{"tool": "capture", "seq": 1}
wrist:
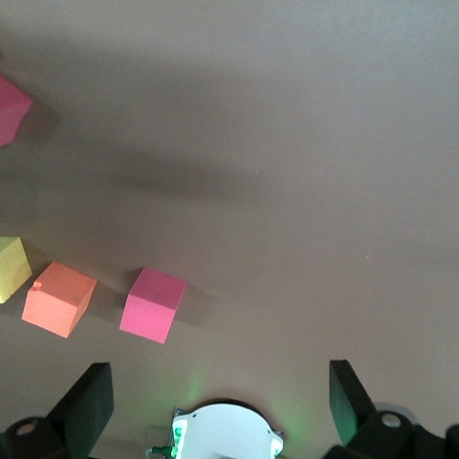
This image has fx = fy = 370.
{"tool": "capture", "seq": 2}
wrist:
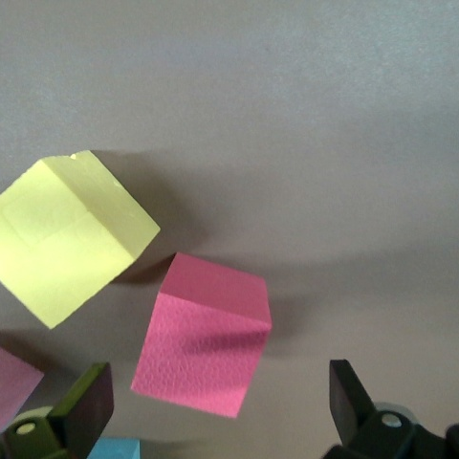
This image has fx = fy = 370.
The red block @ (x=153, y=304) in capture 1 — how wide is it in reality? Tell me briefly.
Probably around 6.0 cm.
